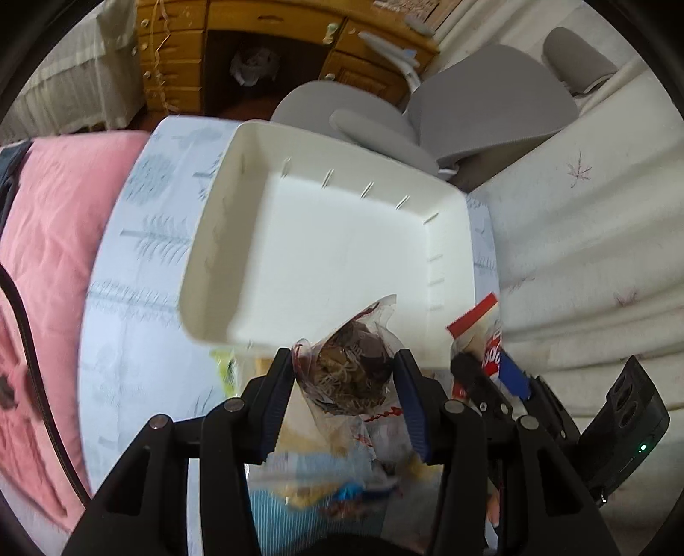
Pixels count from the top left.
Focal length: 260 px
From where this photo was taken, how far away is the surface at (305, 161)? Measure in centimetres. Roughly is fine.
Estimated at 31 cm.

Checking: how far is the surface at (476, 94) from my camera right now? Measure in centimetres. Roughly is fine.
47 cm, roughly.

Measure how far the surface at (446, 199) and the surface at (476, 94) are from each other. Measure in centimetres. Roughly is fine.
It's about 42 cm.

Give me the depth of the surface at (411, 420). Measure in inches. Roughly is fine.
3 in from the camera.

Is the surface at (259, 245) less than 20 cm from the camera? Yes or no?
no

